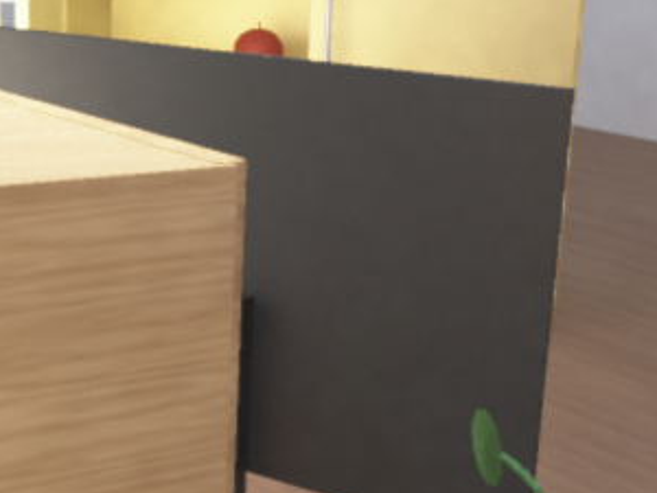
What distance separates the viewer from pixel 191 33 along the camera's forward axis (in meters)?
2.495

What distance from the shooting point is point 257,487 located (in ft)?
5.259

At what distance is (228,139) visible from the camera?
127.7 centimetres

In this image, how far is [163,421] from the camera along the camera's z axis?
19.53 inches
